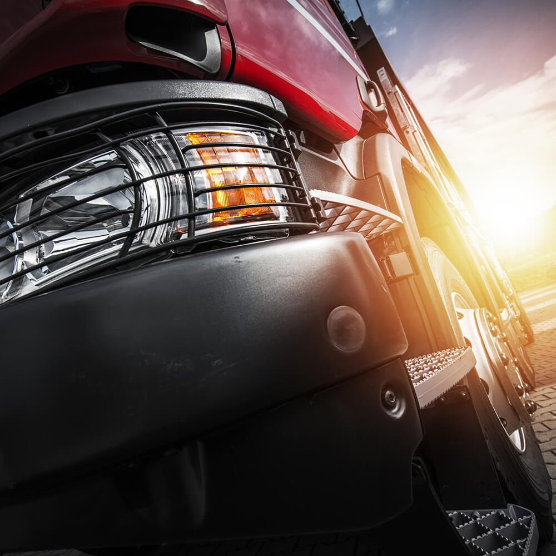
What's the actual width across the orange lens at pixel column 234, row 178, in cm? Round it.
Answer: 13
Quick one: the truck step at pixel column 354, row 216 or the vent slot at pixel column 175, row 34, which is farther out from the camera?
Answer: truck step
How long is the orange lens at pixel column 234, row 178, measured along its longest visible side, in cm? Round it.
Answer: 21
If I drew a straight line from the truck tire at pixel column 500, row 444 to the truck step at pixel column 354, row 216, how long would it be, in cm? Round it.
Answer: 84
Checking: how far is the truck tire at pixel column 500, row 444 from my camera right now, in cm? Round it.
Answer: 155
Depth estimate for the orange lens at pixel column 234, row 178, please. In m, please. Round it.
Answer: 1.07
